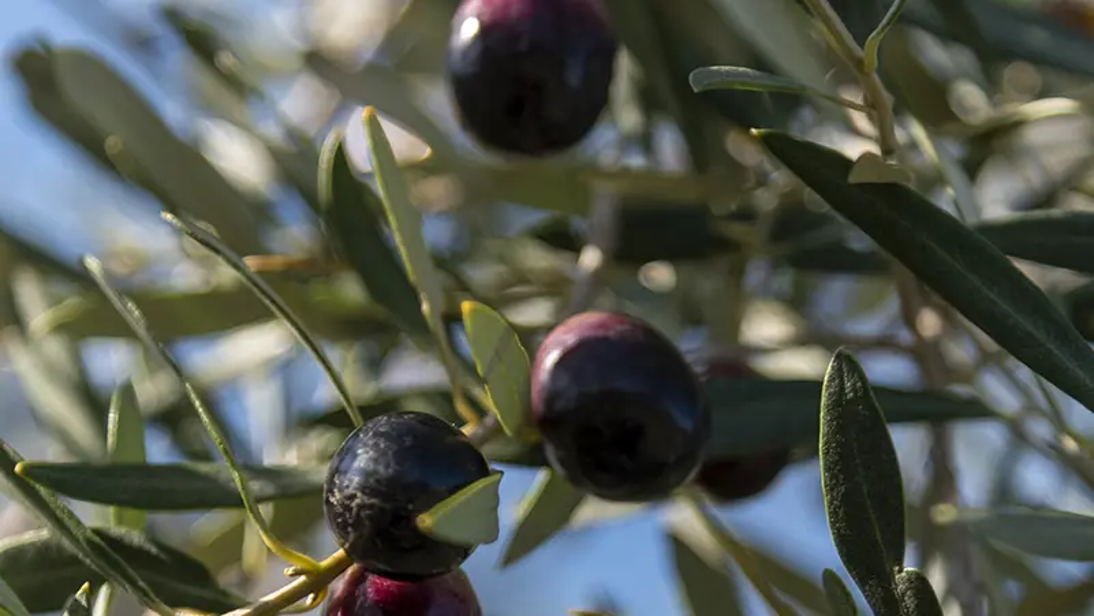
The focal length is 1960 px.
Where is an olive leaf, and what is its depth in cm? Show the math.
Pixel: (217, 313)
Edge pixels: (32, 321), (381, 310)
Size in the image = sqrt((381 - 32)**2 + (321 - 310)**2) = 349 px
Real size ~ 4.7 cm
Depth = focal length * real size / size in the image = 1960 * 4.7 / 349 = 26.4 cm
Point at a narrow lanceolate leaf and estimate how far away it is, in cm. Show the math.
Pixel: (200, 409)
Edge pixels: (88, 256), (303, 567)
Size in the image = sqrt((303 - 88)**2 + (567 - 256)**2) = 378 px
Real size ~ 3.7 cm
Depth = focal length * real size / size in the image = 1960 * 3.7 / 378 = 19.2 cm
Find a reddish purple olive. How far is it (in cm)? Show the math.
Pixel: (618, 407)
Edge pixels: (562, 323), (674, 489)
Size in the image = sqrt((674 - 562)**2 + (489 - 323)**2) = 200 px
Real size ~ 2.1 cm
Depth = focal length * real size / size in the image = 1960 * 2.1 / 200 = 20.6 cm
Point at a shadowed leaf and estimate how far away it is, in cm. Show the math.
Pixel: (171, 484)
Edge pixels: (21, 476), (321, 486)
Size in the image = sqrt((321 - 21)**2 + (486 - 476)**2) = 300 px
Real size ~ 3.0 cm
Depth = focal length * real size / size in the image = 1960 * 3.0 / 300 = 19.6 cm
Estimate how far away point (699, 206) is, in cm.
26.8
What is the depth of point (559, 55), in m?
0.233
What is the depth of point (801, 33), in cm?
21.8
